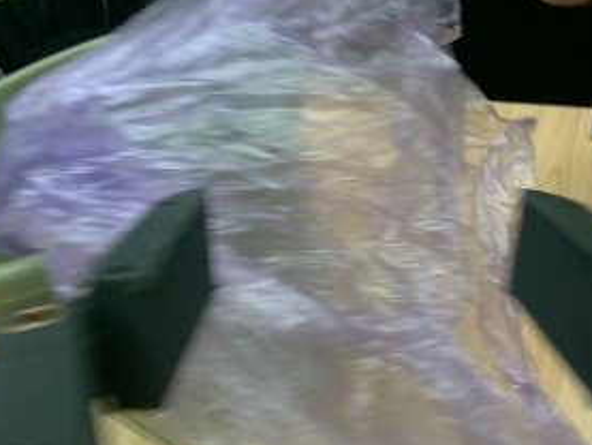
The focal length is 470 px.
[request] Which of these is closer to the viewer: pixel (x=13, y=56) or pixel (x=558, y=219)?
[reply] Pixel (x=558, y=219).
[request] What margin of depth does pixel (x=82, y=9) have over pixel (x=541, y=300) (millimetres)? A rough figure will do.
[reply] Something like 1994 millimeters.
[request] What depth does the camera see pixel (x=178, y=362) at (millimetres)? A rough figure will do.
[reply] Somewhere near 82 millimeters.
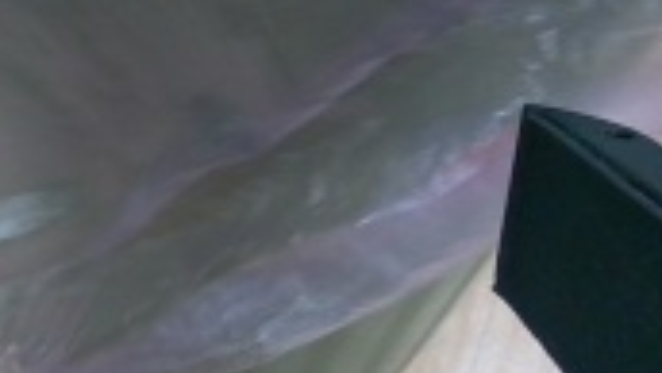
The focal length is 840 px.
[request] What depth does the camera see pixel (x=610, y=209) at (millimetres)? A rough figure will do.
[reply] Somewhere near 94 millimeters.
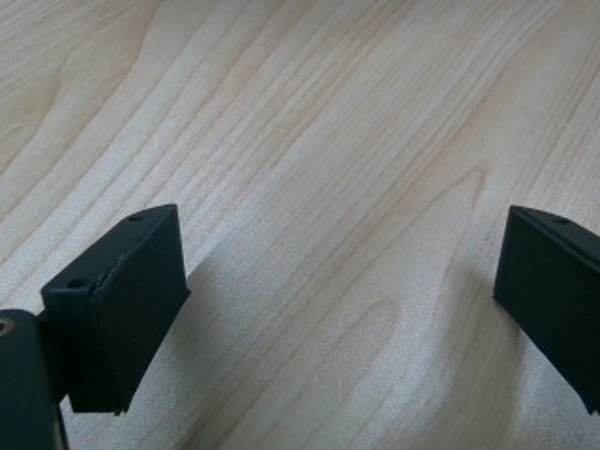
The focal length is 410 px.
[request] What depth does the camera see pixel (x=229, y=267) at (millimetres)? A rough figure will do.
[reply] Somewhere near 106 millimeters.
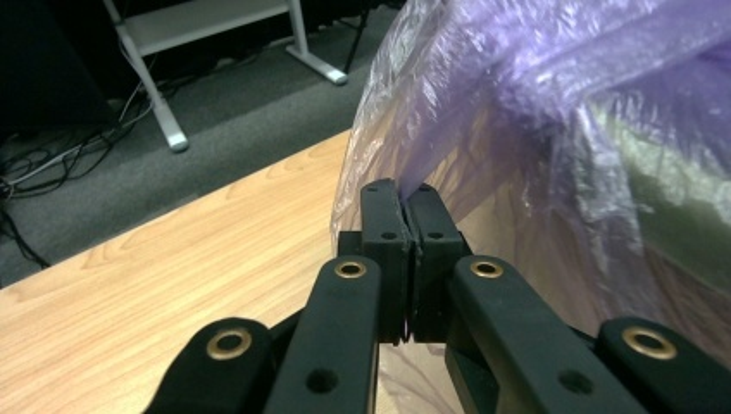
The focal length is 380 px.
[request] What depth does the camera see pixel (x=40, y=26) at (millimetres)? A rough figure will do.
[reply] Somewhere near 1109 millimeters.
